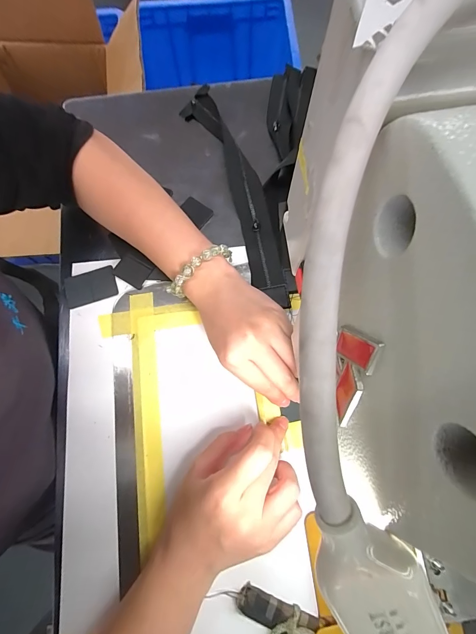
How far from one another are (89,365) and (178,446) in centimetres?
11.8

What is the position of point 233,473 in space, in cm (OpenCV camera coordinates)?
(-0.3, 10.8, 21.4)

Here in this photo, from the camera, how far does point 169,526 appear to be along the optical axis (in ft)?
0.785

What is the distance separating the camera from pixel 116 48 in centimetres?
67.1

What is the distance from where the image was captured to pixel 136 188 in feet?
0.932

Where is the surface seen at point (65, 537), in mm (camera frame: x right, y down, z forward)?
(-146, 187, 262)

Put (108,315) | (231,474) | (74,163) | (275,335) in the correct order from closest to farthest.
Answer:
(231,474) → (275,335) → (74,163) → (108,315)

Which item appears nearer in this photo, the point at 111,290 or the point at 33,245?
the point at 111,290

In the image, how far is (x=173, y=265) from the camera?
0.278 metres

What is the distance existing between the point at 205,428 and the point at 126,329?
0.412 ft

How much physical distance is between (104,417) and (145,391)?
4.6cm

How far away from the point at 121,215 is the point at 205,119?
0.617ft

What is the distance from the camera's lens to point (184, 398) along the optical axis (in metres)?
0.297

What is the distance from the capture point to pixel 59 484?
278mm

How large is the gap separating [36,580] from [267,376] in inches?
40.96

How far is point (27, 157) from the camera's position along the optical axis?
0.242 metres

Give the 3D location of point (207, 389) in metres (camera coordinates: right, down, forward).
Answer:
(-0.030, 0.070, 0.299)

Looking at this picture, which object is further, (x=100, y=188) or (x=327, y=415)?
(x=100, y=188)

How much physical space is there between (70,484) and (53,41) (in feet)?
2.763

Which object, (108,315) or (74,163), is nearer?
(74,163)

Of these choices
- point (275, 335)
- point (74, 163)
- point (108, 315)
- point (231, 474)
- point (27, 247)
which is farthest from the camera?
point (27, 247)

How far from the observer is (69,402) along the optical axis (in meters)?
0.297

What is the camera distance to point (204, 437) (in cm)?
28.7
